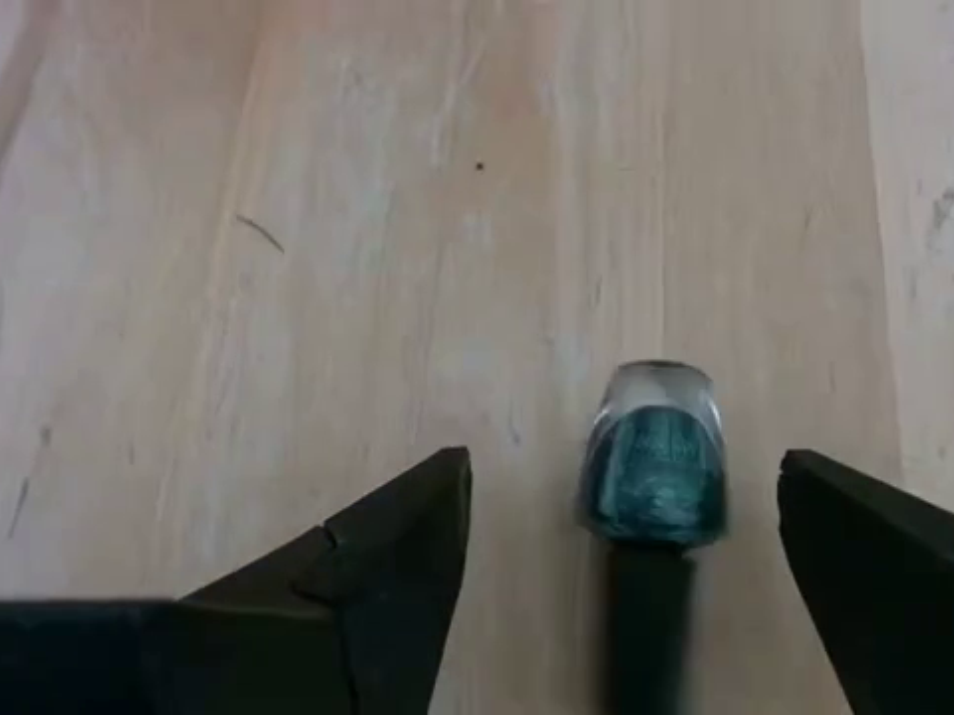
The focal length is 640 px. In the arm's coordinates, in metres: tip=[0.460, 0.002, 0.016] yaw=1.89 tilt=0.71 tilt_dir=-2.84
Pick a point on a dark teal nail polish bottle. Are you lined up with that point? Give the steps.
Dark teal nail polish bottle: at (654, 473)
Going straight down, the gripper lands at: (620, 467)
Gap right in the picture ≈ 0.005 m
Gap up in the picture ≈ -0.003 m
Picture right, in the arm's axes = (cos(yaw), sin(yaw)) = (cos(1.89), sin(1.89)) = (-0.314, 0.949)
Picture up, in the arm's axes = (-sin(yaw), cos(yaw)) = (-0.949, -0.314)
Move = gap right · picture right + gap up · picture up = 0.005 · (-0.314, 0.949) + (-0.003) · (-0.949, -0.314) = (0.001, 0.006) m
Goal = tip + move = (0.460, 0.002) + (0.001, 0.006) = (0.461, 0.008) m
Length of the move = √(0.001² + 0.006²) = 0.006 m
Lined up (within 0.02 m)? 0.006 < 0.02, so yes
